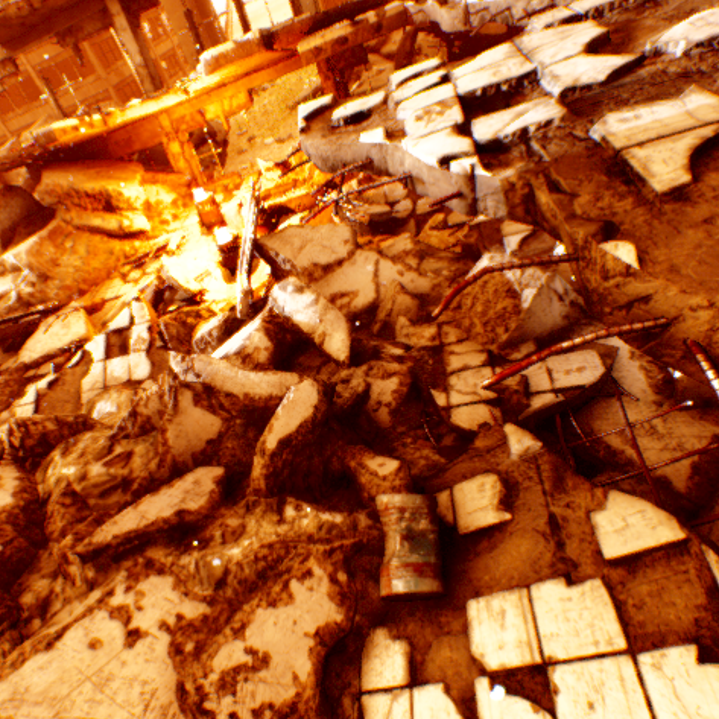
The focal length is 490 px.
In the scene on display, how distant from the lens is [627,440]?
5.30 meters

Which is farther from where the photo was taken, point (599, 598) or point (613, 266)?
point (599, 598)

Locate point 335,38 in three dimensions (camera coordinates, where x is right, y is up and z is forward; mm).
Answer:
(-527, 5887, 9405)

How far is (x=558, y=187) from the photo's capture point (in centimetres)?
263

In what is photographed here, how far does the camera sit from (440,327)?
6.88 meters

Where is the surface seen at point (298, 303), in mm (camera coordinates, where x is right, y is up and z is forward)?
(-852, 730, 6502)

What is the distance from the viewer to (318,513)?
493cm

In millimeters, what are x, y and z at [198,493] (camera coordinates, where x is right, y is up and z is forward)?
(-1809, -1494, 5150)

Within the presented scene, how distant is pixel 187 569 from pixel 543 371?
4.37m

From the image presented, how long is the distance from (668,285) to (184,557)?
4.54m

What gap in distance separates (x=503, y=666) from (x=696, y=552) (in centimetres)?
147

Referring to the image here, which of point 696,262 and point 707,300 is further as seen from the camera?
point 696,262

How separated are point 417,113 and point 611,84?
1.29 meters

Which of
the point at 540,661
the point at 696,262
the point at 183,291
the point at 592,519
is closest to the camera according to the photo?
the point at 696,262

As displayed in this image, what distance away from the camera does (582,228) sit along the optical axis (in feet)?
7.37

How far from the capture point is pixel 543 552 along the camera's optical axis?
3.86m

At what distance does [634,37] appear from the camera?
3.95 m

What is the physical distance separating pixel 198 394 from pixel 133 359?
3.78 m

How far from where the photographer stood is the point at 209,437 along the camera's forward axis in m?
5.67

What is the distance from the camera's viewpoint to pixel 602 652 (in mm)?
3125

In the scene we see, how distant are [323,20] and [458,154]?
28.4 feet

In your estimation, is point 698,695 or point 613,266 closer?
point 613,266

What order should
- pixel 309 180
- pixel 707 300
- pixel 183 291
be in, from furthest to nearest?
pixel 309 180
pixel 183 291
pixel 707 300
